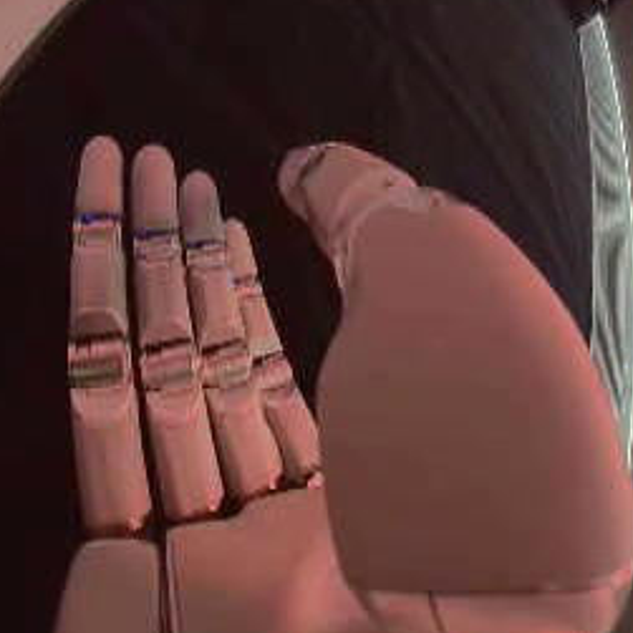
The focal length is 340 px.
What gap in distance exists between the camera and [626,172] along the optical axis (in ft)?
4.534

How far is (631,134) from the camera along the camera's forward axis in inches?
53.77

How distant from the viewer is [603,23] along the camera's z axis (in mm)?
1521

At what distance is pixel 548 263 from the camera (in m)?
1.030
